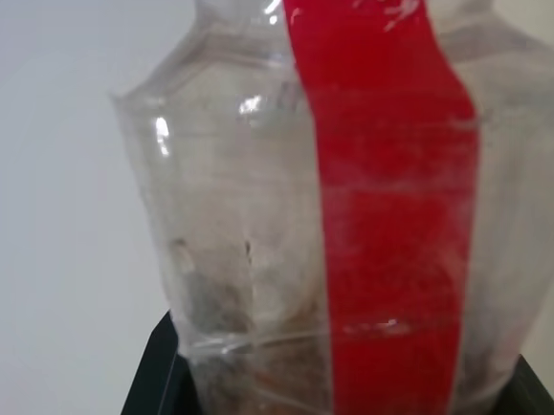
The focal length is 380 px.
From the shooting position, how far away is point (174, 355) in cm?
6.5

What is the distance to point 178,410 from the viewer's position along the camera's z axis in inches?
2.36

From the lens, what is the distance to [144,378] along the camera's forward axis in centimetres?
6.2

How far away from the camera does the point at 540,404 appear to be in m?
0.061

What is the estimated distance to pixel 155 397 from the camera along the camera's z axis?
6.0 cm

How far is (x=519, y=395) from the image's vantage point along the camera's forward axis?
0.063 meters

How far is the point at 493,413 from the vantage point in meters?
0.066
